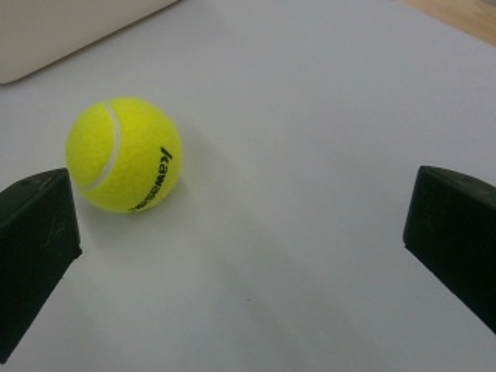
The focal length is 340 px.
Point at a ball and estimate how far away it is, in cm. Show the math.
Pixel: (124, 155)
Endpoints: (110, 101), (140, 212)
Span in the image = sqrt((140 - 110)^2 + (212 - 101)^2) = 115 px
Physical span: about 6.2 cm
Distance = focal length * physical span / span in the image = 340 * 6.2 / 115 = 18.3 cm
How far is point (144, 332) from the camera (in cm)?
17.7
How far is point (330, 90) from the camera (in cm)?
26.7
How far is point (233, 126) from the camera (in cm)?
25.2
